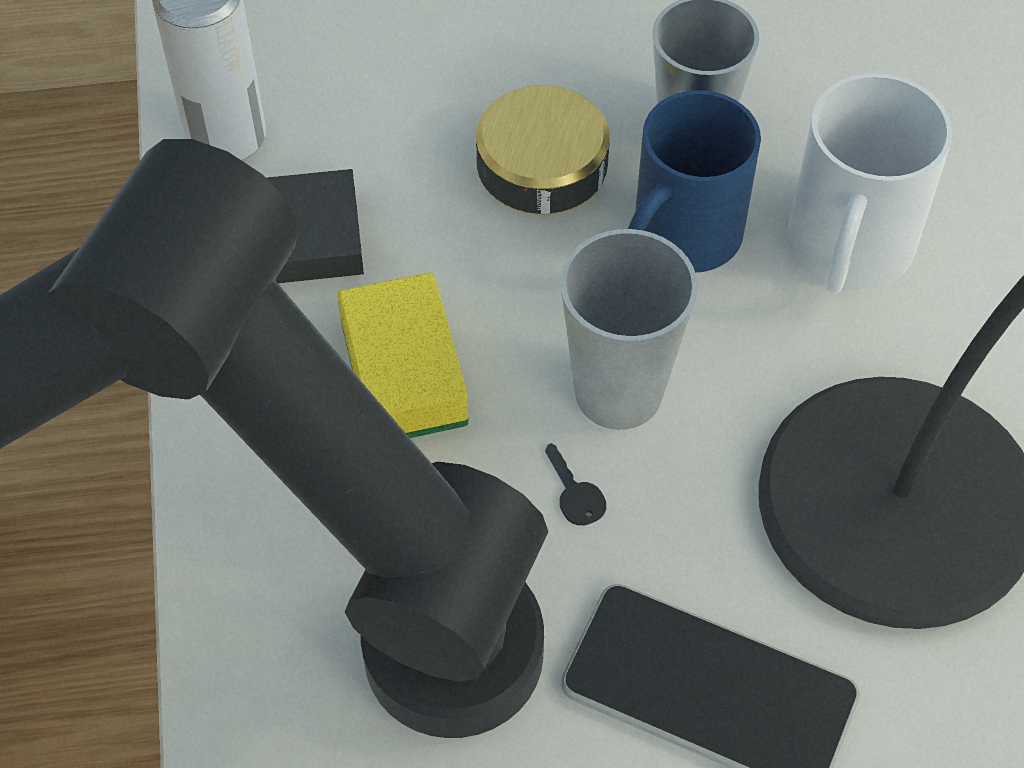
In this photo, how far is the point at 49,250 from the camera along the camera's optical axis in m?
2.174

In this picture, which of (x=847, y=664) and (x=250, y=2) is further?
(x=250, y=2)

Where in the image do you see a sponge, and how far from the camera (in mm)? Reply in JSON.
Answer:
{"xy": [406, 352], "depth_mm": 1030}

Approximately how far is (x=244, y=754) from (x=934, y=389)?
0.446 m

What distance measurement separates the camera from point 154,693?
1863mm

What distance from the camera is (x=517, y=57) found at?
3.935 ft

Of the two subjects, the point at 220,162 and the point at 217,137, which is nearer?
the point at 220,162

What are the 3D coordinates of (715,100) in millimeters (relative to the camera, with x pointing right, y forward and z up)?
(123, 1064, 171)

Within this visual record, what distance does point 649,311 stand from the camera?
3.362ft

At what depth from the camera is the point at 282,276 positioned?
43.02 inches

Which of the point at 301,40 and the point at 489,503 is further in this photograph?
the point at 301,40

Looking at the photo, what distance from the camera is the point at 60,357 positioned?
72.9 centimetres

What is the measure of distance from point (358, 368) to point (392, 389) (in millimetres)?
25

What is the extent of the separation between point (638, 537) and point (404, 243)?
0.251 m

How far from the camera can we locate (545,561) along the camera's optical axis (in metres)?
0.996

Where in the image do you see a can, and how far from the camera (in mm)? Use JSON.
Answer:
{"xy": [542, 149], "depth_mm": 1111}

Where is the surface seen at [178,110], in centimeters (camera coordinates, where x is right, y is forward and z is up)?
(-21.2, 112.6, 17.4)

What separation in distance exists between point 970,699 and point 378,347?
1.265 feet

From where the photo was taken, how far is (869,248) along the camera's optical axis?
3.476 feet
